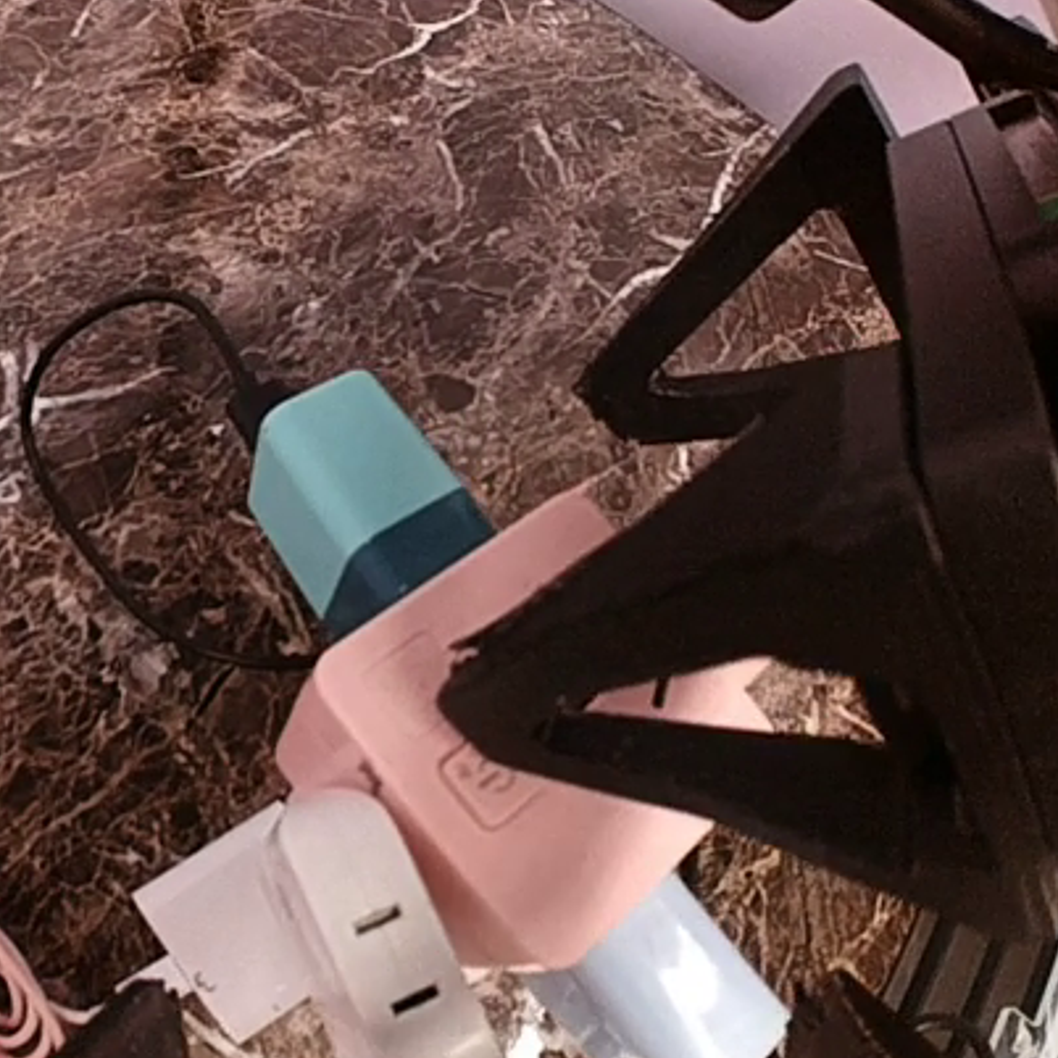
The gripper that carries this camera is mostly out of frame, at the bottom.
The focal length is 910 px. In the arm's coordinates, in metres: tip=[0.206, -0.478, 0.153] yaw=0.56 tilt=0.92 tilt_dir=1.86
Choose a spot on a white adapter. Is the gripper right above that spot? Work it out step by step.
White adapter: at (306, 904)
Where the gripper would land: (442, 1021)
Error right in the image ≈ -0.019 m
Error up in the image ≈ 0.017 m
Image right, in the arm's axes = (cos(yaw), sin(yaw)) = (cos(0.56), sin(0.56)) = (0.847, 0.531)
Image up, in the arm's axes = (-sin(yaw), cos(yaw)) = (-0.531, 0.847)
Move = error right · image right + error up · image up = -0.019 · (0.847, 0.531) + 0.017 · (-0.531, 0.847) = (-0.025, 0.004) m
New position = tip + move = (0.206, -0.478) + (-0.025, 0.004) = (0.181, -0.474) m
Distance to move = √((-0.025)² + 0.004²) = 0.025 m
Lined up (within 0.02 m)? 0.025 ≥ 0.02, so no
